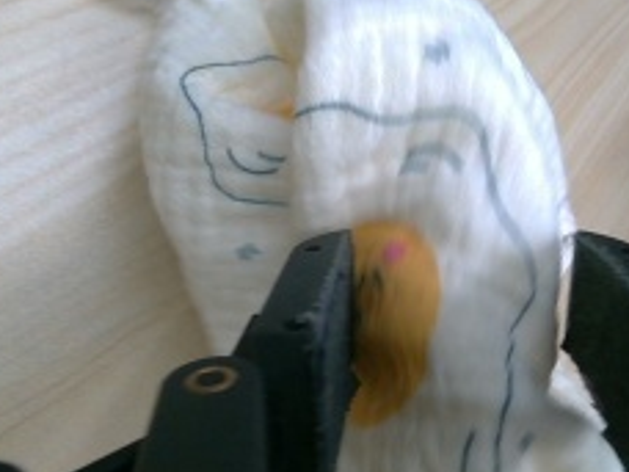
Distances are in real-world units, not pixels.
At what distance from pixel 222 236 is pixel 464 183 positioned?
0.196ft

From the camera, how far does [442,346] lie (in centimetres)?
9.9

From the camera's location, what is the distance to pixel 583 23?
289 millimetres

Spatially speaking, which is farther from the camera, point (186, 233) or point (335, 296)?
point (186, 233)

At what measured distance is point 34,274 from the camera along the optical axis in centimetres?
14.6

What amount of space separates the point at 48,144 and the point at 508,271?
0.376 feet

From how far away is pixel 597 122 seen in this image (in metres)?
0.268

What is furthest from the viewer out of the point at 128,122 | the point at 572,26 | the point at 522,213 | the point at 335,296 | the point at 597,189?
the point at 572,26

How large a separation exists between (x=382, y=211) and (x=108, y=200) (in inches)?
3.02

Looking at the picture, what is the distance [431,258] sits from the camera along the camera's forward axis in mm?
107

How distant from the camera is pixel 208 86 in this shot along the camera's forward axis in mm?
160

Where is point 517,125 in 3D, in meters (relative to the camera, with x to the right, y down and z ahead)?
(0.043, -0.024, 0.123)

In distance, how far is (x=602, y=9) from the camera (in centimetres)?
30.1

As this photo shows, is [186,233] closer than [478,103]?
No

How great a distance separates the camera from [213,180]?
148mm

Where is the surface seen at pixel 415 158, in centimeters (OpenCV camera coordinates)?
(2.0, -1.5, 11.9)

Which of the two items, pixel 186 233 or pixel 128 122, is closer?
pixel 186 233

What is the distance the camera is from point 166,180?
150 mm

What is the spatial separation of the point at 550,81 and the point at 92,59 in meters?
0.190

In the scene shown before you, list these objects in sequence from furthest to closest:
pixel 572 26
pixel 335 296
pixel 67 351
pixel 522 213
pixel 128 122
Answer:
pixel 572 26 → pixel 128 122 → pixel 67 351 → pixel 522 213 → pixel 335 296

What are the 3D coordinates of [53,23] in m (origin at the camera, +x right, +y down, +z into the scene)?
(-0.066, -0.055, 0.167)

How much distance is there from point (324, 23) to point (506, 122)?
0.044m

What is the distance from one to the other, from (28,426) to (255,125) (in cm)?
8.3
